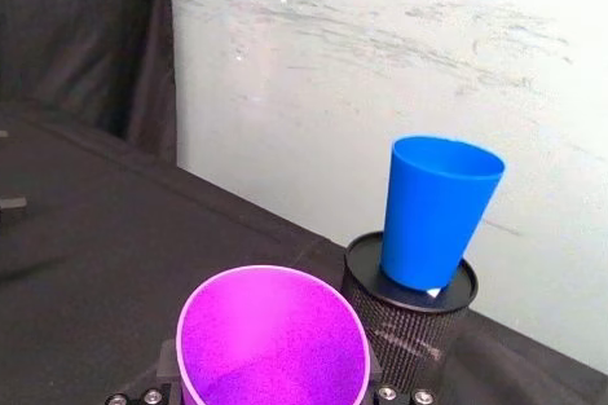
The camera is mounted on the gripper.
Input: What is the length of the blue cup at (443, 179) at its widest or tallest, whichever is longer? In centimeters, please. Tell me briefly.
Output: It measures roughly 9.4 centimetres.
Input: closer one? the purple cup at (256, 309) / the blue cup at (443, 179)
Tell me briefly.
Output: The purple cup sits closer.
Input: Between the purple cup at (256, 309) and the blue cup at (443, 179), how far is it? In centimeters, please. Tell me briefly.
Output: It's about 15.6 centimetres.
